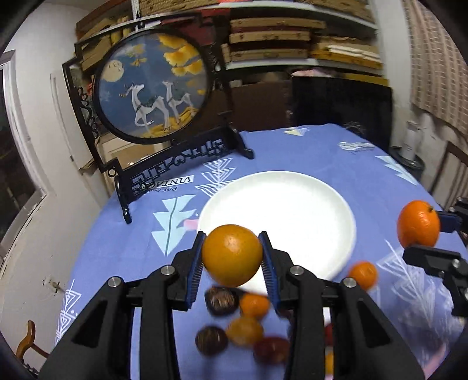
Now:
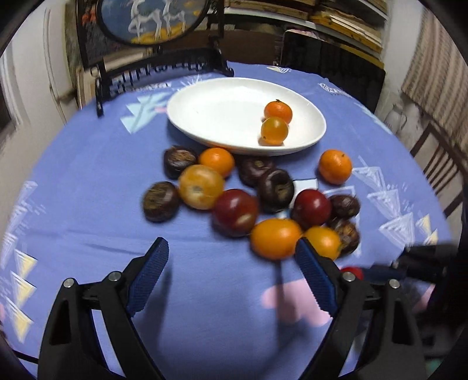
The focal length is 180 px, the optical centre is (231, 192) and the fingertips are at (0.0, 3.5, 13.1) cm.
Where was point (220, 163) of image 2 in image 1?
[259, 308]
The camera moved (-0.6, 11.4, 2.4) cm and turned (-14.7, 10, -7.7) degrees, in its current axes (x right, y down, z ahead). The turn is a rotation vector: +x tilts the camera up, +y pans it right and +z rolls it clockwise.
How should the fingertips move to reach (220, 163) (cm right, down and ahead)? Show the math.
Same point in image 1: (259, 308)
Lens distortion: too large to triangulate
Depth by eye: about 17.9 cm
Right of the camera = (x - centre x) * depth / focal length = (220 - 231) * 17.9 / 180 = -1.1 cm
Down from the camera = (y - centre y) * depth / focal length = (163 - 192) * 17.9 / 180 = -2.9 cm
Offset = (right, down, depth) - fingertips = (-1.1, -2.9, 17.9) - (0.0, 3.5, 13.1) = (-1.1, -6.4, 4.8) cm
Is that point where the fingertips would close? no
